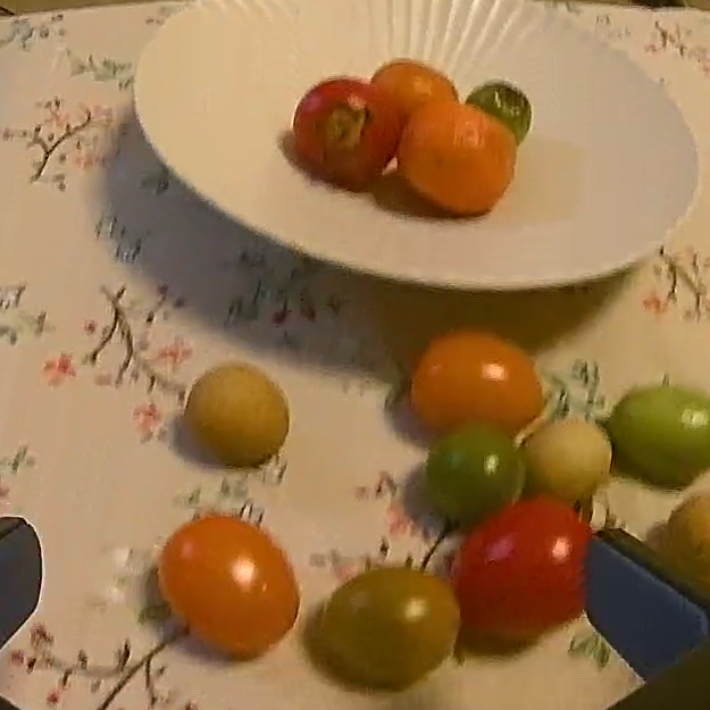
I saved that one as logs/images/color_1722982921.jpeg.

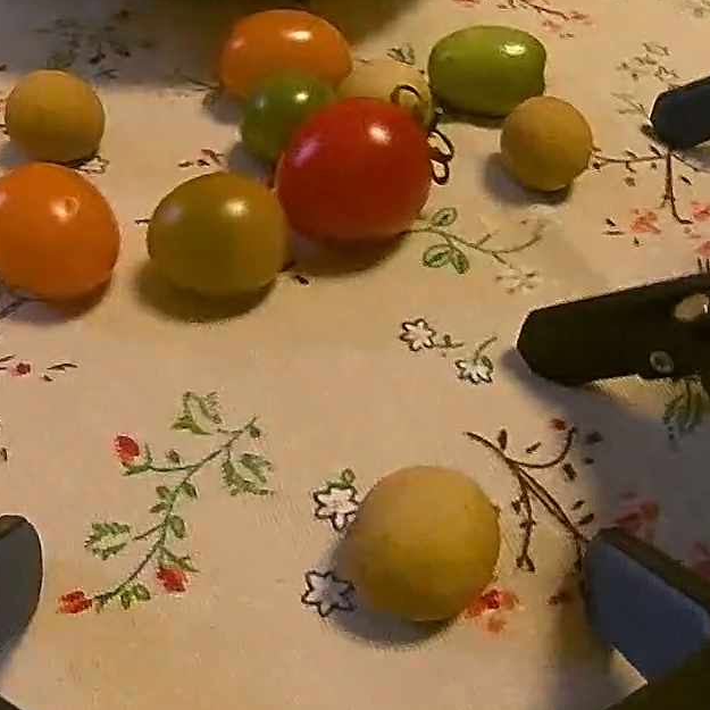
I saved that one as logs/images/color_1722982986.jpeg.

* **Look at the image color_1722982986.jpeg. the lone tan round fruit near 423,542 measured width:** 2.6 cm.
